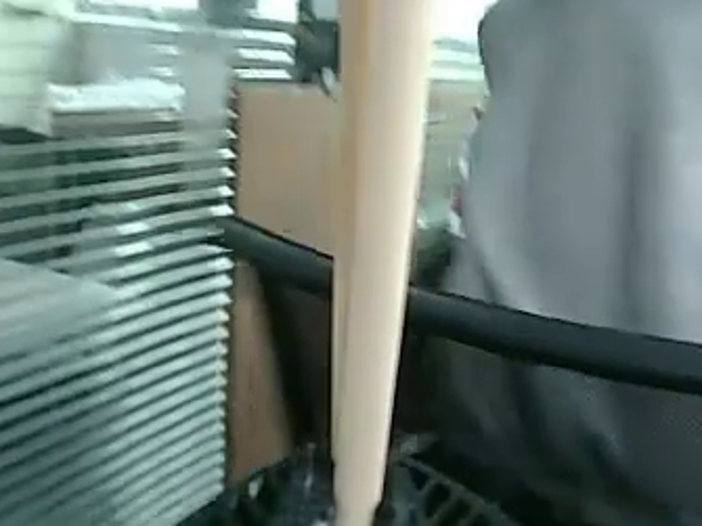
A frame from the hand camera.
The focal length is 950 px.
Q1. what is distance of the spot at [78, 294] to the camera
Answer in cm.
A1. Roughly 101.6 cm.

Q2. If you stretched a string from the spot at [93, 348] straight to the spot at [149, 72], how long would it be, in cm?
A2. My estimate is 30.6 cm.

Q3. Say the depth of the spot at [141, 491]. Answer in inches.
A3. Depth: 43.9 in.

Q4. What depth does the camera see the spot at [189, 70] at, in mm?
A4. Looks like 1095 mm.

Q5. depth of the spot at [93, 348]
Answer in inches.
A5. I'd estimate 40.9 in.

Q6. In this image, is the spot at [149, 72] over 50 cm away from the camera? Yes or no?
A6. yes

